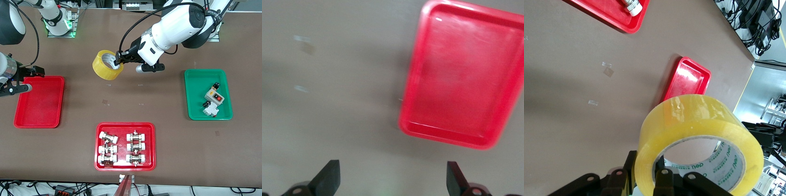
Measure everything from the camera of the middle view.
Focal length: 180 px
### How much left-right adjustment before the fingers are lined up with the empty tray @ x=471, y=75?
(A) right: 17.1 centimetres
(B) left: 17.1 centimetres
(A) right: 17.1 centimetres

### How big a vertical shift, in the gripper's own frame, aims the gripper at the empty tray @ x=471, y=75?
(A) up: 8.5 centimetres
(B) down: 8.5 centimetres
(A) up: 8.5 centimetres

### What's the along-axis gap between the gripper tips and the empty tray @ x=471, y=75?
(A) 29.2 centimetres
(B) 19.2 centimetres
(A) 29.2 centimetres

